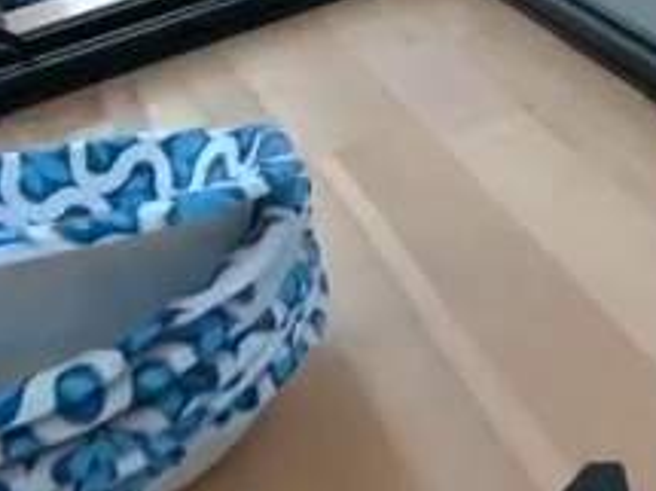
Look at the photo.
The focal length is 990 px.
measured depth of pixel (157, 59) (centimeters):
68.1
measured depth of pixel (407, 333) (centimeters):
38.0
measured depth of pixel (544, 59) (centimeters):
54.6
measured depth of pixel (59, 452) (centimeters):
28.9
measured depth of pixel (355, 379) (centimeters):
36.6
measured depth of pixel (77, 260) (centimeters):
28.8
